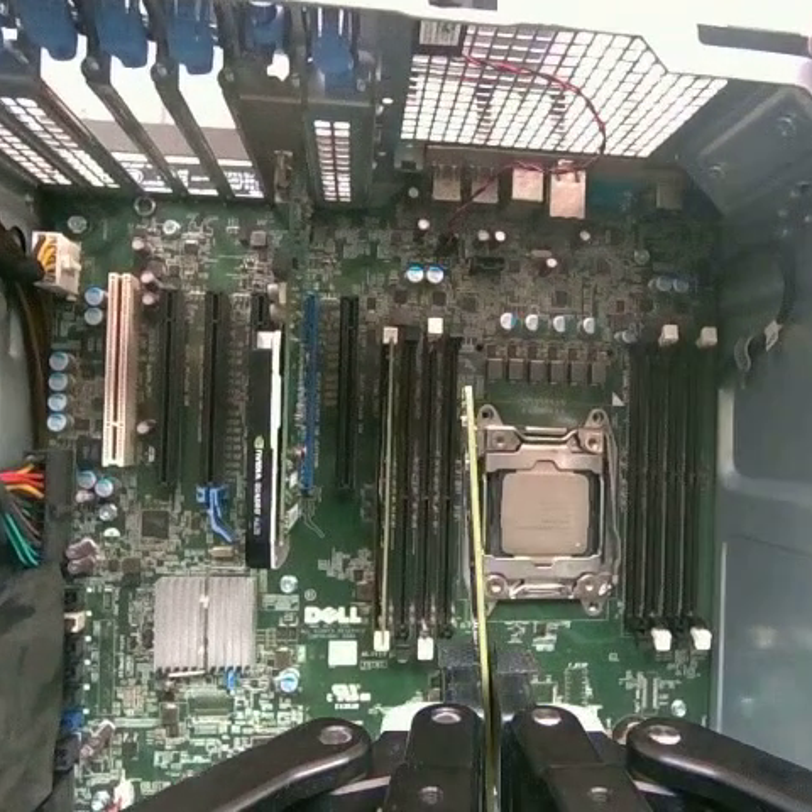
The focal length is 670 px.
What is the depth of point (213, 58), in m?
0.204
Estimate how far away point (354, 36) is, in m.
0.200
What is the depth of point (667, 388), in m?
0.340
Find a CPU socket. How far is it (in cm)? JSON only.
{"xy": [550, 477], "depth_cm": 32.5}
